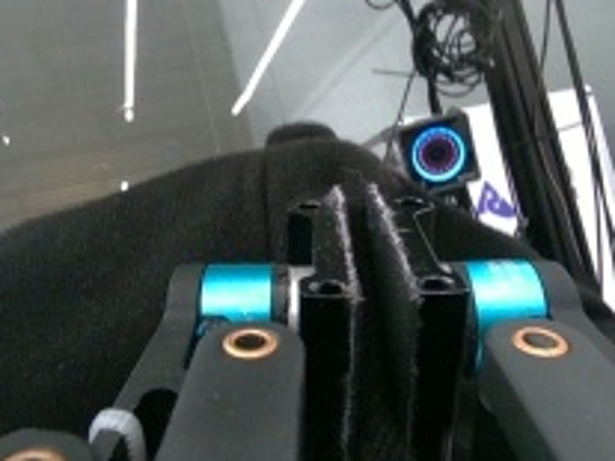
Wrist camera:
Give me the depth of the spot at column 548, row 209. No need to be exact. Reply in plain English.
=> Close to 1.3 meters.
How far away does the spot at column 396, row 63 sit from the point where this was shot? No need to be exact. Reply in plain English.
=> Somewhere near 3.0 meters.
At what distance from the camera does the spot at column 215, row 46 appear? No need to be exact. Reply in plain English.
=> 2.8 meters or so.
Tell me if the spot at column 206, row 141 is nearer to the camera than 2 meters.
=> No.
Where along the depth axis is the spot at column 435, row 135, counting from the camera? No need to be exact. Reply in plain English.
=> Around 1.1 meters.
Depth reading at the spot at column 274, row 40? No need to be exact. Reply in plain English.
=> Approximately 2.8 meters.
